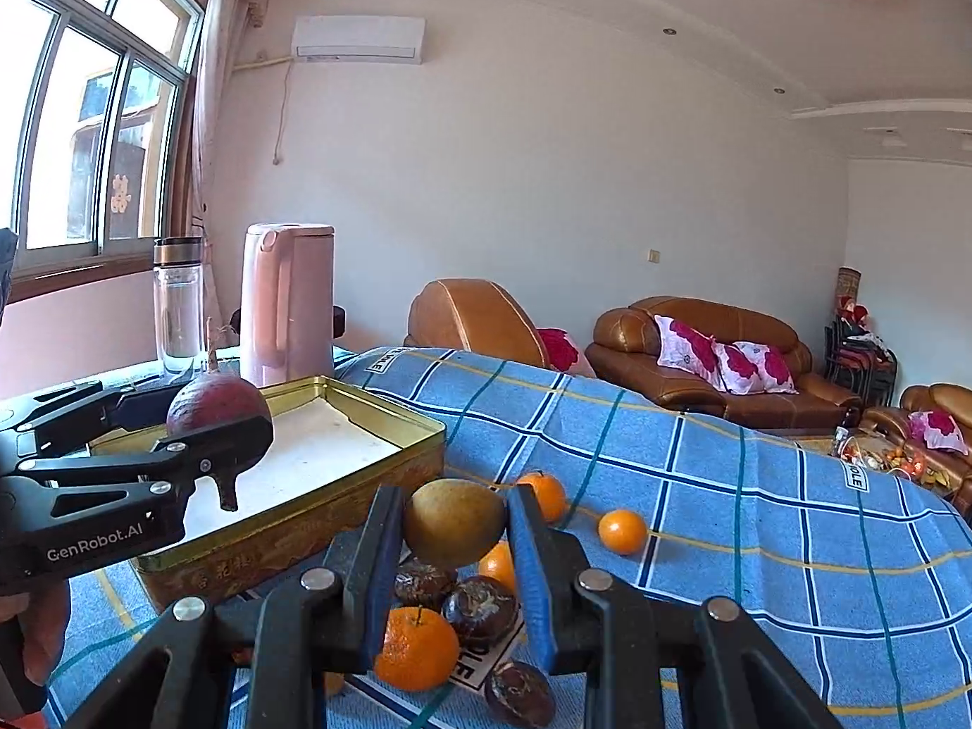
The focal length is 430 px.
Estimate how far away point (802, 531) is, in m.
0.284
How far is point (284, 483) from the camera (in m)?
0.349
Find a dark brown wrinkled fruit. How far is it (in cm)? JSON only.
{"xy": [518, 696], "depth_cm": 15.5}
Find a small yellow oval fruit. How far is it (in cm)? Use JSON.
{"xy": [452, 521], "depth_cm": 10.6}
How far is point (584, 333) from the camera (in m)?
2.801
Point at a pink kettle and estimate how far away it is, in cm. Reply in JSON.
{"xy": [288, 260], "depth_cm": 47.2}
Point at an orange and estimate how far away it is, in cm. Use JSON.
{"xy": [417, 658], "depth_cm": 17.4}
